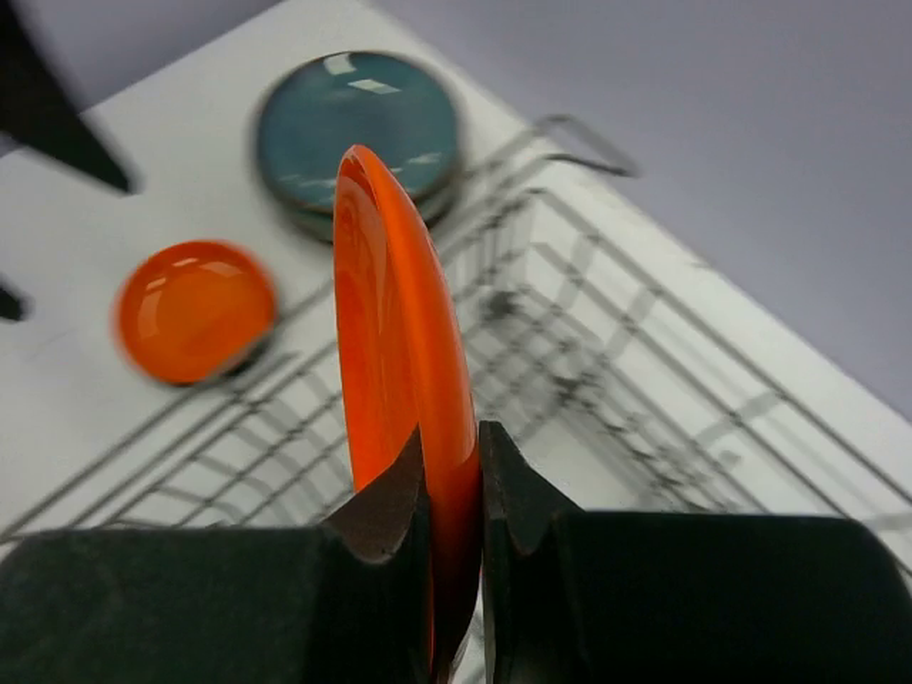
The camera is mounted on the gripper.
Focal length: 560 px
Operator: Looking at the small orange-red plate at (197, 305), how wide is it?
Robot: 14.8 cm
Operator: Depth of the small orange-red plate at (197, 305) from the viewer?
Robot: 55.8 cm
